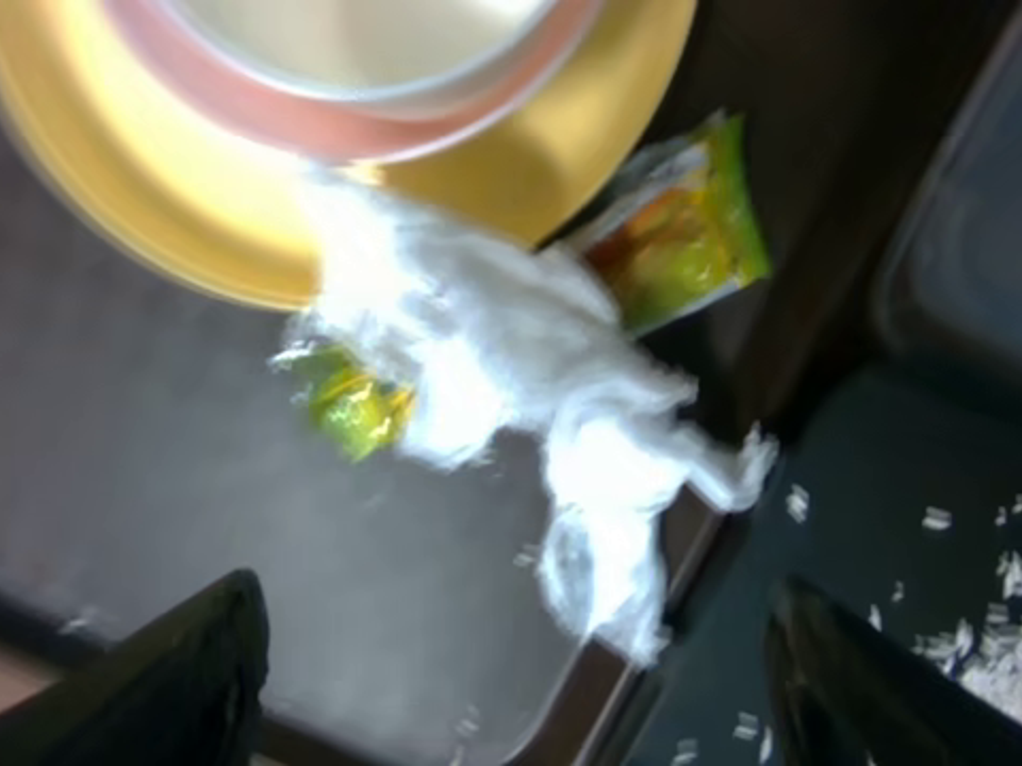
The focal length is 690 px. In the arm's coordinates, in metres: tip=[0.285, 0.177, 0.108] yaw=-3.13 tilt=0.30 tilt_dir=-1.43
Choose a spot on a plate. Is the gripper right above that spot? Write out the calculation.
Plate: pixel (175, 184)
Going straight down, the gripper lands at: (523, 445)
Error right in the image ≈ -0.101 m
Error up in the image ≈ 0.077 m
Image right, in the arm's axes = (cos(yaw), sin(yaw)) = (cos(-3.13), sin(-3.13)) = (-1.000, -0.012)
Image up, in the arm's axes = (-sin(yaw), cos(yaw)) = (0.012, -1.000)
Move = error right · image right + error up · image up = -0.101 · (-1.000, -0.012) + 0.077 · (0.012, -1.000) = (0.102, -0.076) m
Goal = tip + move = (0.285, 0.177) + (0.102, -0.076) = (0.387, 0.101) m
Distance to move = √(0.102² + (-0.076)²) = 0.127 m
Lined up (within 0.02 m)? 0.127 ≥ 0.02, so no
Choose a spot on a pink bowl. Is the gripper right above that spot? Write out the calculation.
Pink bowl: pixel (297, 124)
Going straight down, the gripper lands at: (523, 445)
Error right in the image ≈ -0.047 m
Error up in the image ≈ 0.082 m
Image right, in the arm's axes = (cos(yaw), sin(yaw)) = (cos(-3.13), sin(-3.13)) = (-1.000, -0.012)
Image up, in the arm's axes = (-sin(yaw), cos(yaw)) = (0.012, -1.000)
Move = error right · image right + error up · image up = -0.047 · (-1.000, -0.012) + 0.082 · (0.012, -1.000) = (0.048, -0.081) m
Goal = tip + move = (0.285, 0.177) + (0.048, -0.081) = (0.333, 0.096) m
Distance to move = √(0.048² + (-0.081)²) = 0.094 m
Lined up (within 0.02 m)? 0.094 ≥ 0.02, so no
